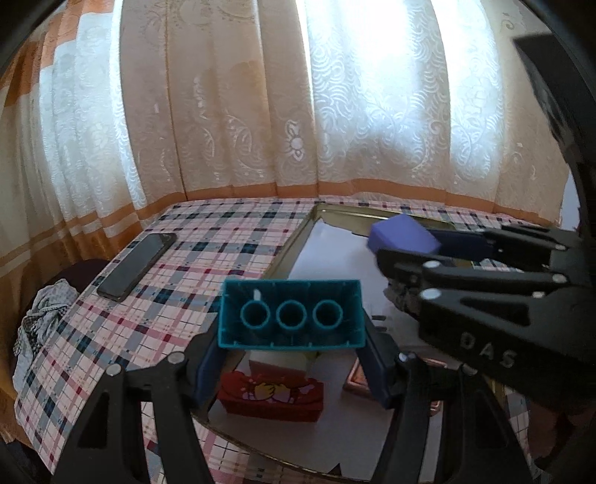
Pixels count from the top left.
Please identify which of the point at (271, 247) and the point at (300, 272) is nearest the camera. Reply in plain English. Looking at the point at (271, 247) and the point at (300, 272), the camera sits closer to the point at (300, 272).
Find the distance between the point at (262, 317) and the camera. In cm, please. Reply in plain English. Looking through the camera, the point at (262, 317) is about 10.0 cm away.
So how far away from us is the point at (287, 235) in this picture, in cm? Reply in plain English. Judging by eye, the point at (287, 235) is 34.2 cm from the camera.
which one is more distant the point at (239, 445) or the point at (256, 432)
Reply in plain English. Seen from the camera, of the point at (239, 445) and the point at (256, 432) the further one is the point at (256, 432).
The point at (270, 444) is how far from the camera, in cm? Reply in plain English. Measured from the camera, the point at (270, 444) is 11.1 cm away.
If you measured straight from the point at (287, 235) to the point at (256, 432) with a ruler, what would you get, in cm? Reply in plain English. distance from the point at (287, 235) to the point at (256, 432) is roughly 27.0 cm
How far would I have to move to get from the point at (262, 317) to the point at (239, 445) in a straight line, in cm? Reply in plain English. Taking depth into account, the point at (262, 317) and the point at (239, 445) are 7.3 cm apart.
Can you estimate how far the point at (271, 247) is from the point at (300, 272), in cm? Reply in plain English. The real-world distance between the point at (300, 272) and the point at (271, 247) is approximately 8.1 cm.
